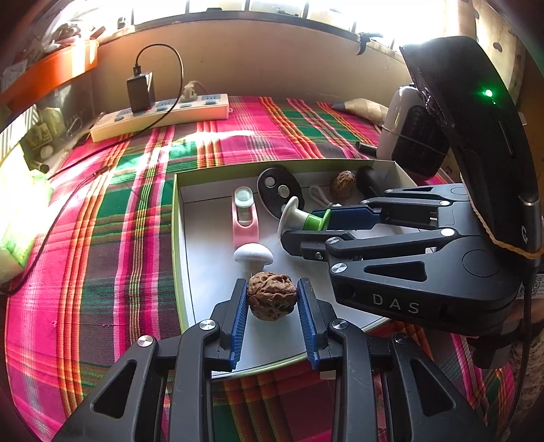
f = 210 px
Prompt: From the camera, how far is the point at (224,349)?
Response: 6.7 cm.

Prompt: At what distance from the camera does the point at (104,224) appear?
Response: 15.0 cm.

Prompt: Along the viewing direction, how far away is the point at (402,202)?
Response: 12.2 cm.

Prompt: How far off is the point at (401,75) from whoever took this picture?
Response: 41.3 cm.

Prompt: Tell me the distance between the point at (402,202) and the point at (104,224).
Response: 24.7 cm.

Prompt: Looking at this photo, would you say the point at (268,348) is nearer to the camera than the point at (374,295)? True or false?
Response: False.

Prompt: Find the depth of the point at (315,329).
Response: 7.4 cm.

